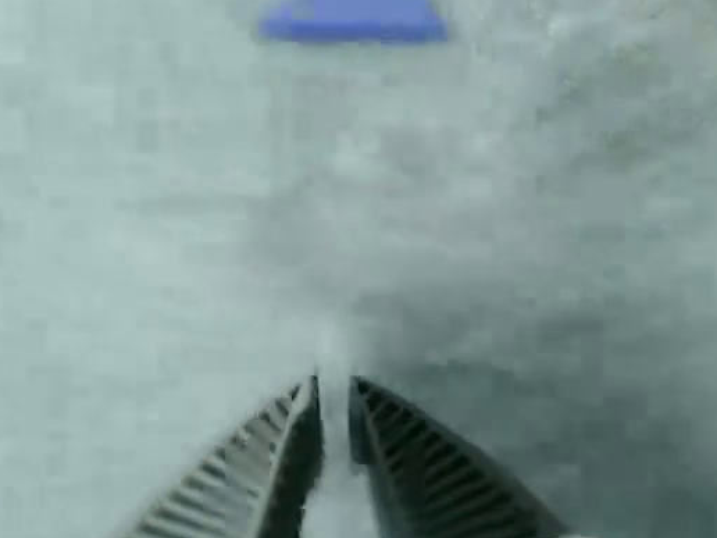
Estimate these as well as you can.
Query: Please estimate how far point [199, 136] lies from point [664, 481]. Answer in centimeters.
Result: 16.3cm
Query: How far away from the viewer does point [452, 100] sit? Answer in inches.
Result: 7.2in
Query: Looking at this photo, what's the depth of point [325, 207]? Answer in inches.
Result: 7.3in
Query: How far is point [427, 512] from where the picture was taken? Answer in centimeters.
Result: 8.2cm
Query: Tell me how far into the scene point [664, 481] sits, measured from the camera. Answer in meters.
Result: 0.133m
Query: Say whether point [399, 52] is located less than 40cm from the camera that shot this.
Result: Yep
